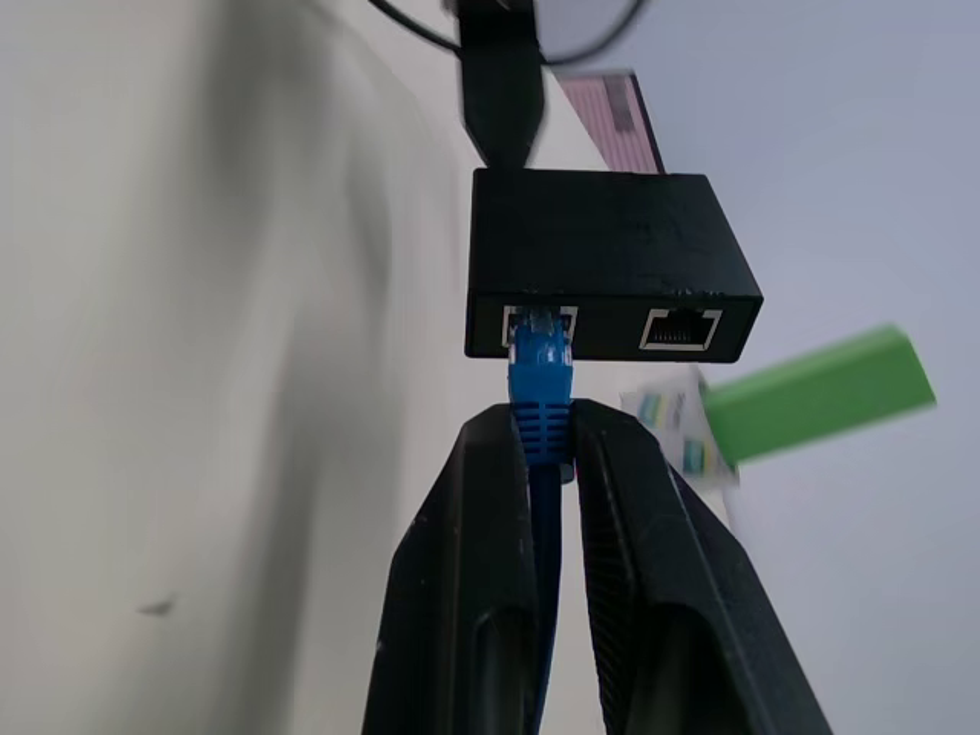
Can I get the width of the small black box? Tell me briefly.

I'd put it at 5.5 cm.

i need the depth for the small black box
Tell me briefly.

It's roughly 12.2 cm from the lens.

